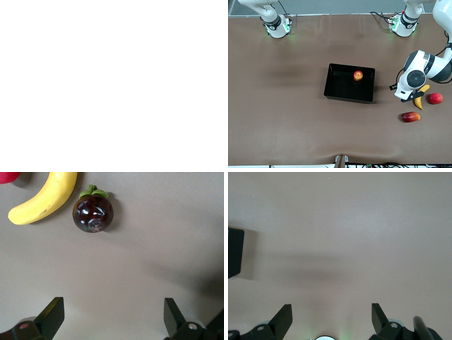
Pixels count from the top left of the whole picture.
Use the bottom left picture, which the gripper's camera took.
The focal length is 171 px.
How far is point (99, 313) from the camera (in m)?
0.369
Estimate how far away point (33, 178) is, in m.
0.305
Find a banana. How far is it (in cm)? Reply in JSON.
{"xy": [49, 190], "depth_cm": 26.1}
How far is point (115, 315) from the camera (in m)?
0.356
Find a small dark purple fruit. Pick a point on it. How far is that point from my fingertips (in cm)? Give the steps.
Where the fingertips would meet: pixel (113, 306), depth ≈ 16.4 cm
Small dark purple fruit: pixel (92, 213), depth ≈ 23.8 cm
Forward = object depth − fingertip depth = 23.8 − 16.4 = 7.4 cm
Right of the fingertips ≈ -3.4 cm
Down from the fingertips ≈ -10.3 cm
Straight-line distance = √(forward² + right² + down²) = √(7.4² + (-3.4)² + (-10.3)²) = 13.1 cm
